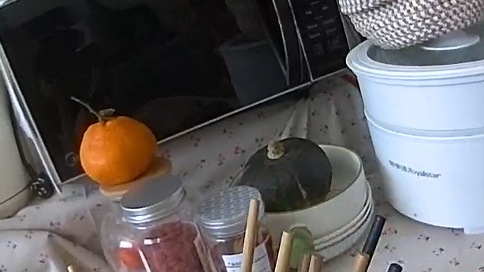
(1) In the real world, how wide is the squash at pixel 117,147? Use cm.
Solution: Approx. 8.1 cm.
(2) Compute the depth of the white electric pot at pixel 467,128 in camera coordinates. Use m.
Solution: Approx. 0.373 m.
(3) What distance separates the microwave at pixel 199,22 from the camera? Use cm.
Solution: Approx. 58.3 cm.
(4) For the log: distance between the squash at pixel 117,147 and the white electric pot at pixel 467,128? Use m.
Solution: Approx. 0.343 m.
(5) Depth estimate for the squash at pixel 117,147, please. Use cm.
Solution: Approx. 49.7 cm.
